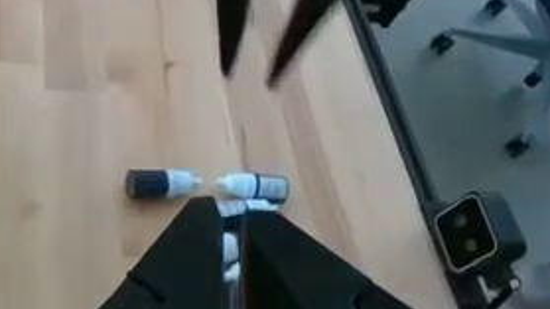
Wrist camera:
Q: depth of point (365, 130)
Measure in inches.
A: 20.4 inches
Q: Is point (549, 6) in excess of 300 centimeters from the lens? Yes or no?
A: no
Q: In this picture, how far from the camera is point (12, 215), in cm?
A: 35.8 centimeters
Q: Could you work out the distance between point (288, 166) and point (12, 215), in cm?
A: 19.6 centimeters
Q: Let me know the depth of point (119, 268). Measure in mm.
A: 371 millimeters
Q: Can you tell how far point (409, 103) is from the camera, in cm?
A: 190.4 centimeters
